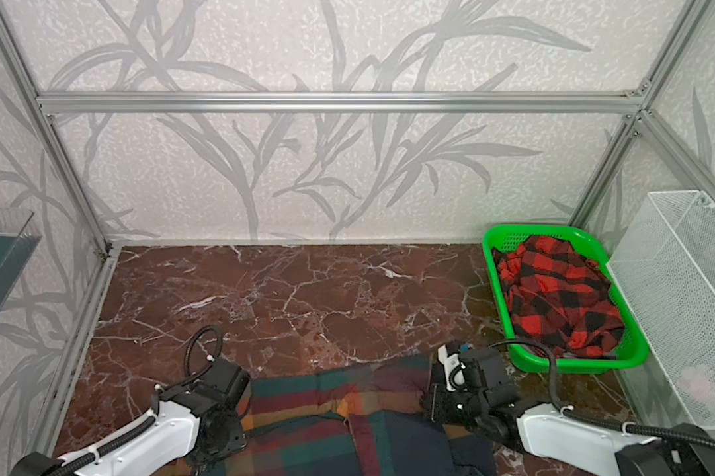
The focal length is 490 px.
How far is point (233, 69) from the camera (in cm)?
94.5
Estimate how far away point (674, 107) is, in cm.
92.2
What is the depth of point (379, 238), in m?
1.28
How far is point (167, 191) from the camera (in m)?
1.17
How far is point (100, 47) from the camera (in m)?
0.90
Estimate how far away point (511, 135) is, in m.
1.06
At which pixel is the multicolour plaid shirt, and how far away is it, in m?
(323, 441), 0.880 m
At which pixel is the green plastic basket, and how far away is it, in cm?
(632, 351), 95.0 cm
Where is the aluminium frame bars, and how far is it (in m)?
(53, 105), 0.965 m
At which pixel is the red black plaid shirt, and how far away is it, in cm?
(558, 297), 103.1 cm
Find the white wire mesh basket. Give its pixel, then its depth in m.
(714, 344), 0.807 m
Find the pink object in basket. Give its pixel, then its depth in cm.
(698, 383), 75.6 cm
